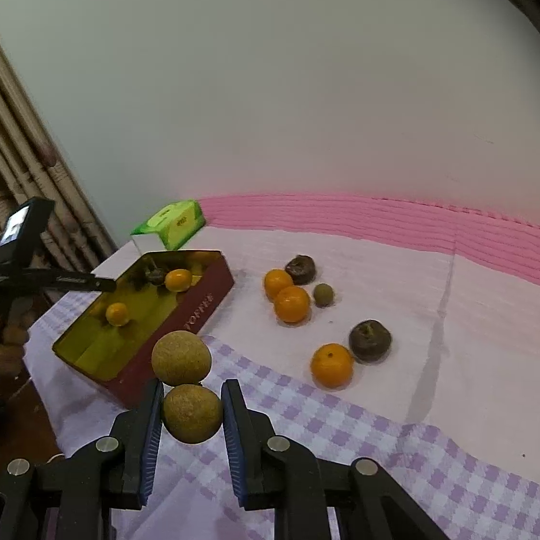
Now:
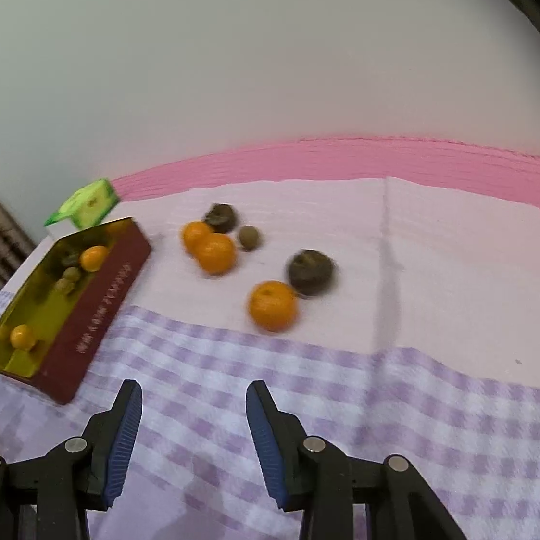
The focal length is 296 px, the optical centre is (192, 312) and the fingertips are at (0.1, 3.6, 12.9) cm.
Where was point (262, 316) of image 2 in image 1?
[322, 373]
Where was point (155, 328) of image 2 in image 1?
[227, 362]
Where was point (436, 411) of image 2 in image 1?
[441, 484]
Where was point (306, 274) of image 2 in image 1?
[366, 343]
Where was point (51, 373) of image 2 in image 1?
[126, 382]
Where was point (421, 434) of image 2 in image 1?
[424, 500]
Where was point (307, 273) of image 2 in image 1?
[368, 343]
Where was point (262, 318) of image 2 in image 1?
[321, 375]
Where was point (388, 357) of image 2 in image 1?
[414, 430]
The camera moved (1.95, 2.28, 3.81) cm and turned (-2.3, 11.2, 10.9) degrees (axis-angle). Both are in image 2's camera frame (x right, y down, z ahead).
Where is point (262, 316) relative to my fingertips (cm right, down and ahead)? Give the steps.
Same point in image 1: (322, 373)
Lens distortion: too large to triangulate
Depth ~ 21.6 cm
Right of the camera = (x - centre x) * depth / focal length = (262 - 192) * 21.6 / 296 = 5.1 cm
Down from the camera = (y - centre y) * depth / focal length = (316 - 312) * 21.6 / 296 = 0.3 cm
From the fingertips = (right, down, depth) - fingertips = (5.1, 0.3, 21.6) - (0.1, 3.6, 12.9) = (5.0, -3.3, 8.7) cm
Between the fingers? no
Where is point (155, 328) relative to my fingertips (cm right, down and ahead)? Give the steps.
Same point in image 1: (227, 362)
Lens distortion: too large to triangulate
Depth ~ 26.7 cm
Right of the camera = (x - centre x) * depth / focal length = (155 - 192) * 26.7 / 296 = -3.3 cm
Down from the camera = (y - centre y) * depth / focal length = (328 - 312) * 26.7 / 296 = 1.4 cm
From the fingertips = (right, down, depth) - fingertips = (-3.3, 1.4, 26.7) - (0.1, 3.6, 12.9) = (-3.4, -2.2, 13.8) cm
Between the fingers? no
